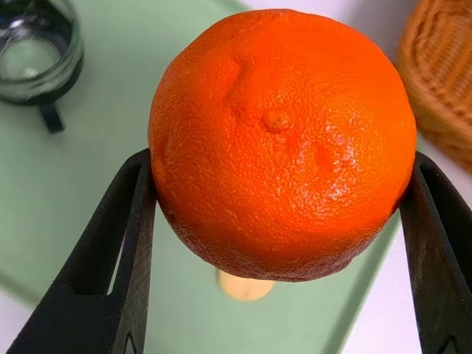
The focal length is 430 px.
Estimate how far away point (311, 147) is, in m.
0.093
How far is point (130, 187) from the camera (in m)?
0.109
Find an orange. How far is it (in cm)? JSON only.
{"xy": [283, 124], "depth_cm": 9.1}
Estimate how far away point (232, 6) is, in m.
0.349
